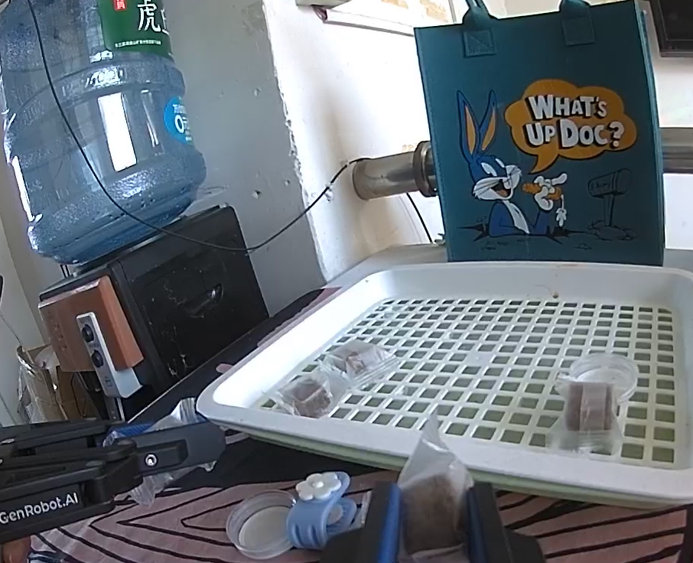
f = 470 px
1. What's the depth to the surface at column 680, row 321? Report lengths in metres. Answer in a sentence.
The depth of the surface at column 680, row 321 is 0.281 m.
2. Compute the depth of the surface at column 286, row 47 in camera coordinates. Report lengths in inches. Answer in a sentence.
The camera is separated from the surface at column 286, row 47 by 23.1 in.
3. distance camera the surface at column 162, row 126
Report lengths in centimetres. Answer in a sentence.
The surface at column 162, row 126 is at a depth of 53.3 cm.
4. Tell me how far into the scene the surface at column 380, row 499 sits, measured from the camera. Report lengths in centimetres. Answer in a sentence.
The distance from the camera to the surface at column 380, row 499 is 10.1 cm.
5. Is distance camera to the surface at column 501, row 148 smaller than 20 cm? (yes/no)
no
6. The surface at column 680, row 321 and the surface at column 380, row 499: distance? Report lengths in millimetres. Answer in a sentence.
Measured point to point, the surface at column 680, row 321 and the surface at column 380, row 499 are 298 mm apart.
